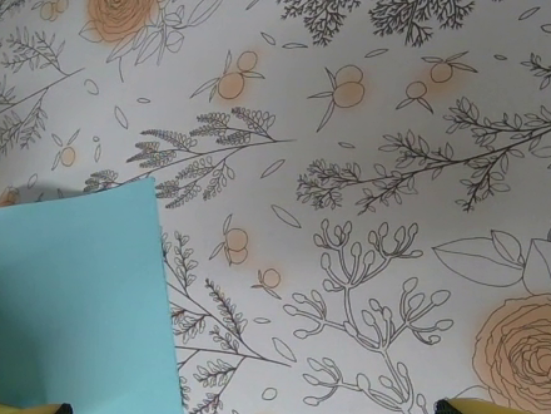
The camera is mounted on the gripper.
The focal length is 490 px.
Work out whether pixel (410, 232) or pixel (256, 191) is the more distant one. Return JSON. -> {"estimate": "pixel (256, 191)"}
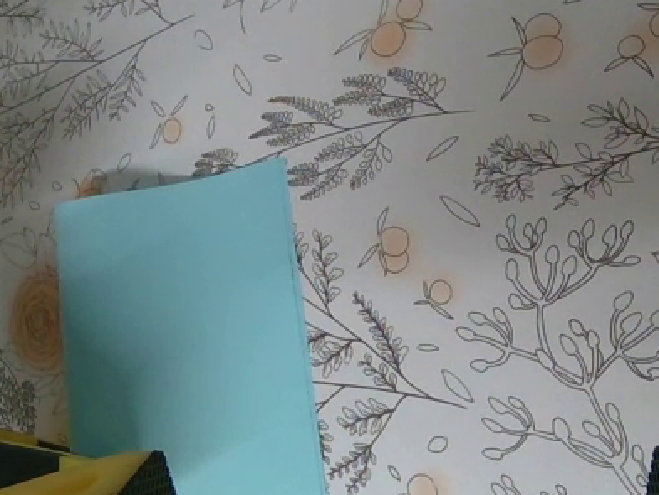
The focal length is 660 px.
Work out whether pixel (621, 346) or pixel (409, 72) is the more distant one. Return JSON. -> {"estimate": "pixel (409, 72)"}
